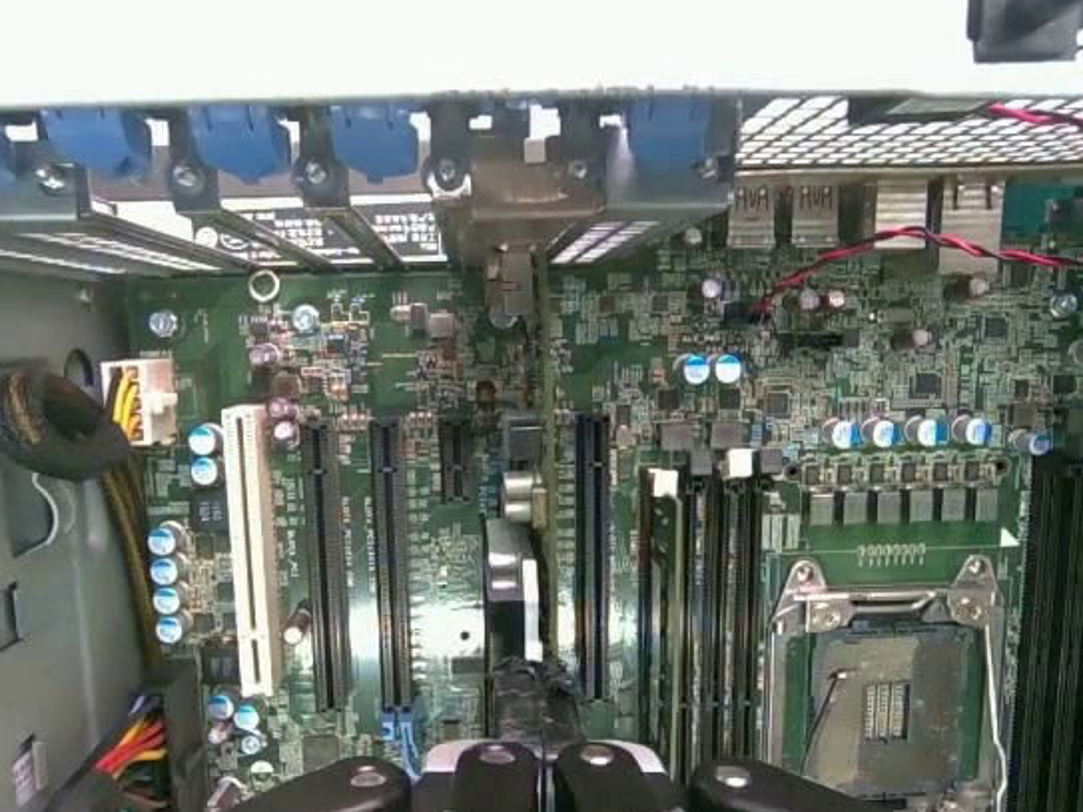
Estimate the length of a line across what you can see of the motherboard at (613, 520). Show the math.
Physical size: about 27.6 cm
Edges: (145, 485), (1030, 552)
Size in the image = sqrt((1030 - 145)^2 + (552 - 485)^2) = 888 px
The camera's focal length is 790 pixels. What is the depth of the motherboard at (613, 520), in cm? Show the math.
Depth = focal length * physical size / size in the image = 790 * 27.6 / 888 = 24.6 cm
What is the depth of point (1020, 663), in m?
0.251
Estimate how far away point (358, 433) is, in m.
0.237
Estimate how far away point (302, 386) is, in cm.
23.4
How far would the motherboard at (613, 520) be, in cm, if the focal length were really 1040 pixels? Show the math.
Depth = focal length * physical size / size in the image = 1040 * 27.6 / 888 = 32.3 cm
